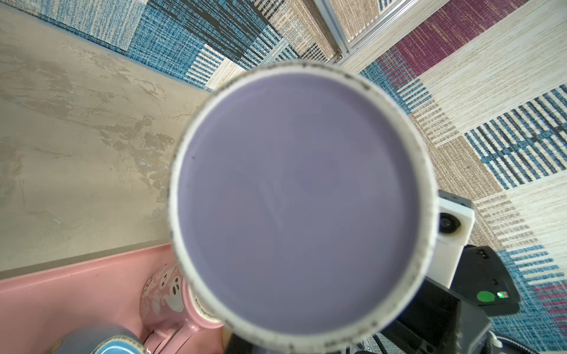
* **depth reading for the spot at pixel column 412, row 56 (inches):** 24.4
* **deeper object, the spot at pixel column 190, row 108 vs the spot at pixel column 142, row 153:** spot at pixel column 190, row 108
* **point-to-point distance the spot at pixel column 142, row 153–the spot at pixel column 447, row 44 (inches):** 32.8
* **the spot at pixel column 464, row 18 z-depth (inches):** 21.7
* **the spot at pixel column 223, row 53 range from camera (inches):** 22.1
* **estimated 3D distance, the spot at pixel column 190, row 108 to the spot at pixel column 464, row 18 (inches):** 31.1
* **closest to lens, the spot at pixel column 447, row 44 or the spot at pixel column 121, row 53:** spot at pixel column 121, row 53
